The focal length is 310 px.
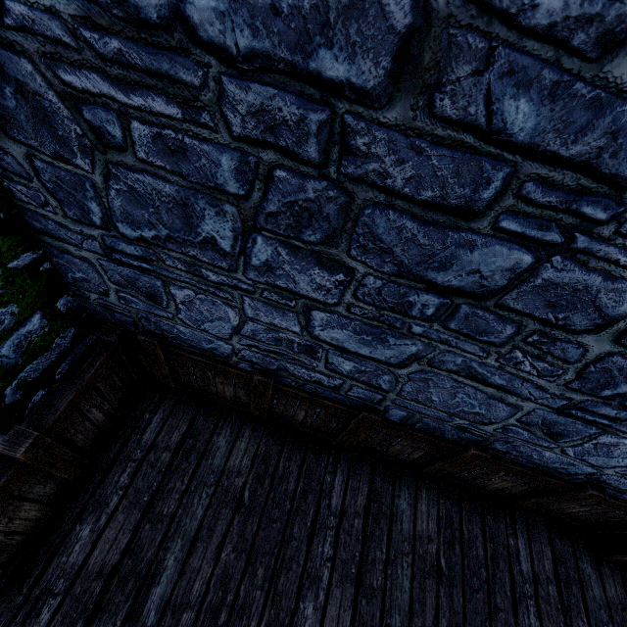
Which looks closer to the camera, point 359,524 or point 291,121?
point 291,121

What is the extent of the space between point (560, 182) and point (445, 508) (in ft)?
11.2

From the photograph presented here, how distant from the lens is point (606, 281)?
4.09ft

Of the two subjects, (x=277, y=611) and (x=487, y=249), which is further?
(x=277, y=611)

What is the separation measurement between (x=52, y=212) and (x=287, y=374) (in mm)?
1854

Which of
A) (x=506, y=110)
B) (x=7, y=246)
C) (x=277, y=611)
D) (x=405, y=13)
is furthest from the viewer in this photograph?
(x=277, y=611)

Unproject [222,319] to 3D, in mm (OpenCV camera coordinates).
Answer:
(-636, 45, 2199)

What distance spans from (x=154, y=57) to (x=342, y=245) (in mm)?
955

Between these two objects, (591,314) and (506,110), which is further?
(591,314)

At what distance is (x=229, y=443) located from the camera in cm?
328

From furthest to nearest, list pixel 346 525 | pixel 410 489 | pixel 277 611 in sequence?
1. pixel 410 489
2. pixel 346 525
3. pixel 277 611

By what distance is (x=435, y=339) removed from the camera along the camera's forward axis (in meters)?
1.77

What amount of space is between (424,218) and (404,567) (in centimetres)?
326

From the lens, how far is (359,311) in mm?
1760

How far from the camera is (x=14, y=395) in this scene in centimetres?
227

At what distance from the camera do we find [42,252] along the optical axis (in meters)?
2.11

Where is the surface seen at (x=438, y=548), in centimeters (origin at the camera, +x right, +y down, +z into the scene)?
(123, 232, 310)

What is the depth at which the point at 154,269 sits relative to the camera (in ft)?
6.47

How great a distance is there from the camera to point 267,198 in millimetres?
1366

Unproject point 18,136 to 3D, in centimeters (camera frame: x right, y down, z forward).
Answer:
(-138, -83, 147)

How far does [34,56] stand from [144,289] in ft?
4.21

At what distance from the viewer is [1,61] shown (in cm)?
122

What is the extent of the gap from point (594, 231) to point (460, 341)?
780 mm
